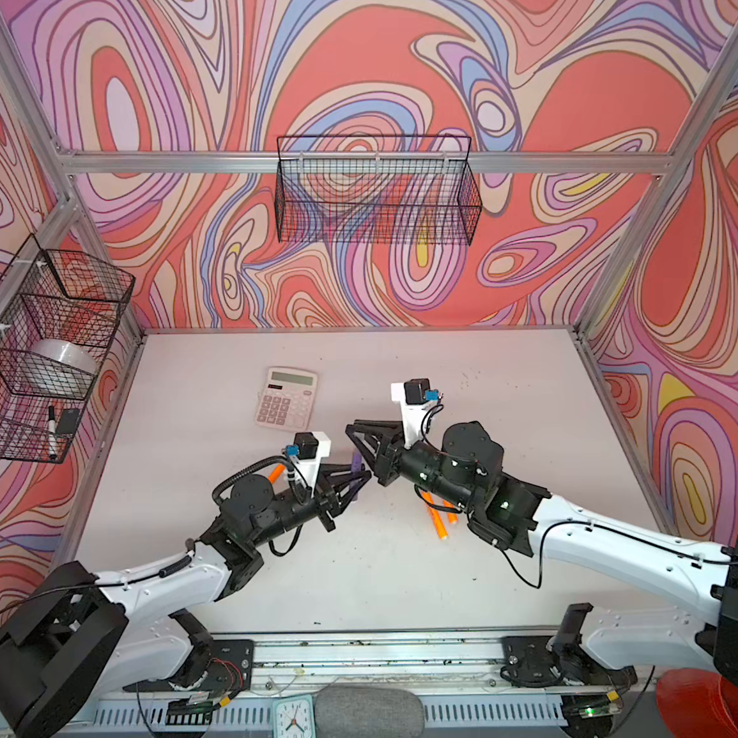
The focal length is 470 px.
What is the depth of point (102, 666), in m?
0.438
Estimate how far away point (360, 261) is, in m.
1.139
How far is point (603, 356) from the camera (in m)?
1.222
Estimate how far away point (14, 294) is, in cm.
75.6
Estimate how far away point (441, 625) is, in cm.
79.6
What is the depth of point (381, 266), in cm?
114.5
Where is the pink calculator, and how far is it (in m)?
(285, 401), 1.063 m
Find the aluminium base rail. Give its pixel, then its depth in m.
(444, 662), 0.760 m
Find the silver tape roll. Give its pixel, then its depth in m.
(74, 356), 0.746 m
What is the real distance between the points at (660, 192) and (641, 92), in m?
0.215
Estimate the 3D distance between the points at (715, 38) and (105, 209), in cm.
118.1
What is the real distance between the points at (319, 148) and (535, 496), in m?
0.756
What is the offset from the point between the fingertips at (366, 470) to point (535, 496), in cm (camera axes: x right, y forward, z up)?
19.7, -17.4, 0.4
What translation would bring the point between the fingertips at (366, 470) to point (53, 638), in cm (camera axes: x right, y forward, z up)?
-32.1, -29.0, -10.4
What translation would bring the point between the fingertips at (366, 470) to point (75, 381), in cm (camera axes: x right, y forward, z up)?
-46.1, -0.6, 14.2
